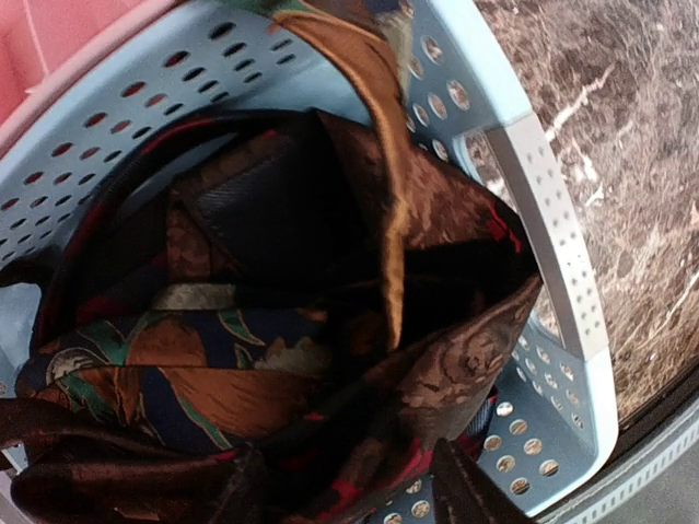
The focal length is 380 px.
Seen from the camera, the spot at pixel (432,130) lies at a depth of 12.1 cm.
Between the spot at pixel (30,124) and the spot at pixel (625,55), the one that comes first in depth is the spot at pixel (30,124).
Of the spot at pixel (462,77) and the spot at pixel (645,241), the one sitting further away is the spot at pixel (645,241).
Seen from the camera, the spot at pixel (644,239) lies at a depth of 18.7 cm.
